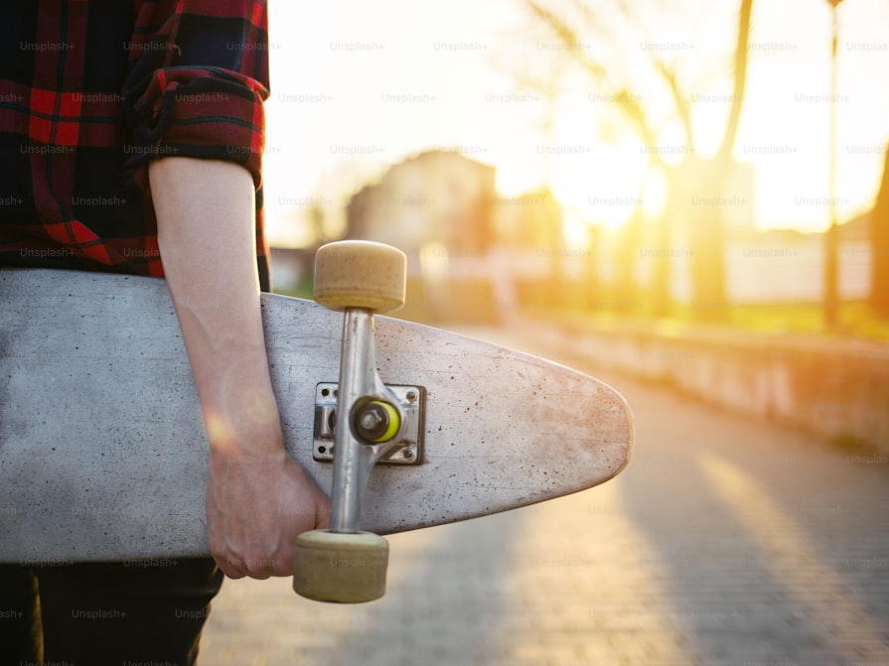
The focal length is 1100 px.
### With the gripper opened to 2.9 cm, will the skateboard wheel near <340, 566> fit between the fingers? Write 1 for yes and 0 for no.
0

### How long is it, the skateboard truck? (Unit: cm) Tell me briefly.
I'd guess 22.1 cm.

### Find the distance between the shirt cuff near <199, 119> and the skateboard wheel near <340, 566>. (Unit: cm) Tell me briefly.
About 29.1 cm, straight-line.

